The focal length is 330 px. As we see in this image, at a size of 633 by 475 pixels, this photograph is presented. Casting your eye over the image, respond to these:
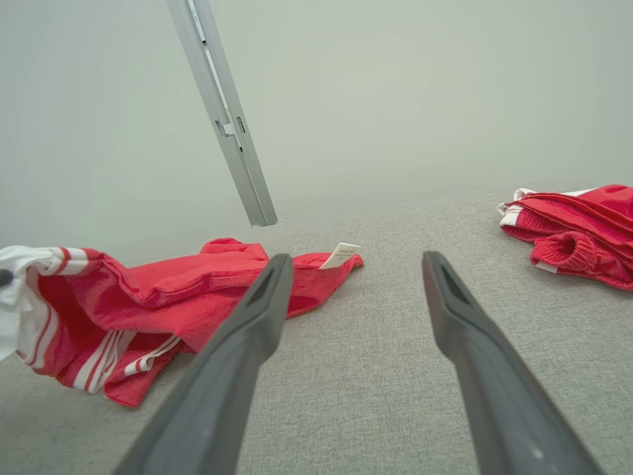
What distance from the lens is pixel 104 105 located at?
0.762 metres

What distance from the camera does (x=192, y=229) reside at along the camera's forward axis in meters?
0.886

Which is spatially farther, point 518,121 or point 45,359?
point 518,121

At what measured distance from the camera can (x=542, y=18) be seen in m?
0.572

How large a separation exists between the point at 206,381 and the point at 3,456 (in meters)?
0.323

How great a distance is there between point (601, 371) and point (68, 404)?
1.341ft

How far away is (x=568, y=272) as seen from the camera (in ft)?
0.865

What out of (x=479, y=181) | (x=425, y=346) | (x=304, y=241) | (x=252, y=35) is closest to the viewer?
(x=425, y=346)

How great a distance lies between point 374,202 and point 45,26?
80.0 centimetres

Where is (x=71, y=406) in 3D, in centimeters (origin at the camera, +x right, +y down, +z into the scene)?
(-20.3, 14.1, 28.2)

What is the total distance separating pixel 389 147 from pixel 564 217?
49.0cm

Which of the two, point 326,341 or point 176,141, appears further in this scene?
point 176,141

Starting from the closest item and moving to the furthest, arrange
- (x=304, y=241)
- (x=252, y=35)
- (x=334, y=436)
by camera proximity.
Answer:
(x=334, y=436)
(x=304, y=241)
(x=252, y=35)

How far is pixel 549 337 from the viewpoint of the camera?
0.223 meters

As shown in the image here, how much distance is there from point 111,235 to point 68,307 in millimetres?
767

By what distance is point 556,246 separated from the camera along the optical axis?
0.271 meters

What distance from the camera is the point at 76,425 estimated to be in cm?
26.4

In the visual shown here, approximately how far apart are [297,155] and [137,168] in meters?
0.399

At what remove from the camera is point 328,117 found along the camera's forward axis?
711 millimetres

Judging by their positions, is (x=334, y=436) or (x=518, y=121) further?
(x=518, y=121)

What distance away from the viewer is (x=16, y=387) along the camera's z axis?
0.319 meters

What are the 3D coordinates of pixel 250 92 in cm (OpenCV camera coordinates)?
(-13.9, -31.0, 71.0)

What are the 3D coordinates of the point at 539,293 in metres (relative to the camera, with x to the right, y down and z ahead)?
(0.190, 0.048, 0.259)
